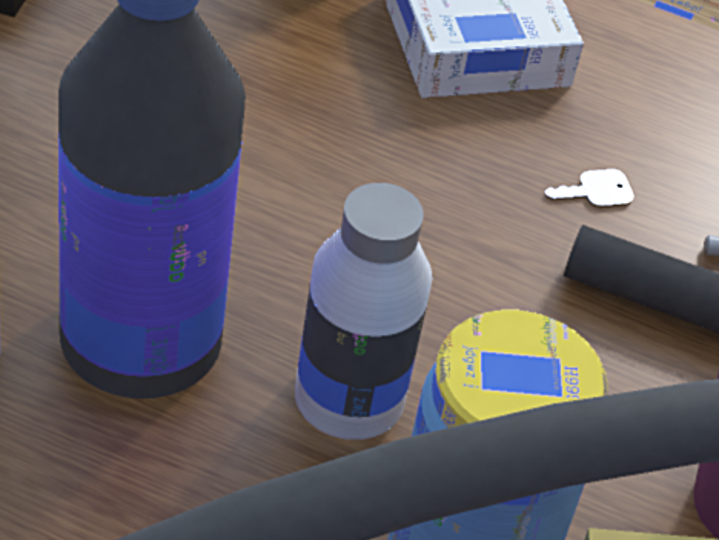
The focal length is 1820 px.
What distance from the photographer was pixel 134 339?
72.1 centimetres

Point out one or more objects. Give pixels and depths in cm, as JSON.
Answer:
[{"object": "bottle", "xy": [148, 182], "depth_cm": 65.7}]

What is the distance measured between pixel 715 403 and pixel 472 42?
0.674 meters

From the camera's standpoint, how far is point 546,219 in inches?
33.41

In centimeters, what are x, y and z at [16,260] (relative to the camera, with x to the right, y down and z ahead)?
(-15.0, -0.4, 79.2)

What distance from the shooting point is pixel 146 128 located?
644 millimetres

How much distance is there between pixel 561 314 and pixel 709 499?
0.119m

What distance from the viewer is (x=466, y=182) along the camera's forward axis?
85.9cm

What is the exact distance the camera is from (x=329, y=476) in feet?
0.680

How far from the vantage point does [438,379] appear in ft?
2.015

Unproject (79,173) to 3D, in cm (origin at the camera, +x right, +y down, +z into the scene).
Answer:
(-10.3, -3.6, 66.7)

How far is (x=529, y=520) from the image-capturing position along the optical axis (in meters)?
0.630

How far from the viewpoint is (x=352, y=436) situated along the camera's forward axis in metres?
0.747
